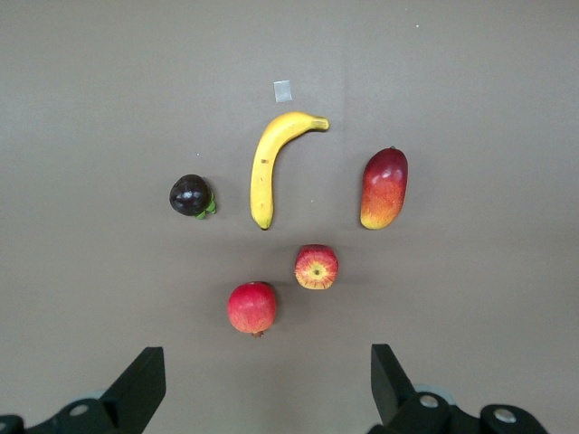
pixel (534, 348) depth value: 58 cm
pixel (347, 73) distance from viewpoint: 52 cm
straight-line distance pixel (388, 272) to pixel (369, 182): 16 cm
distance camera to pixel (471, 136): 53 cm
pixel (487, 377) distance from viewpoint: 60 cm
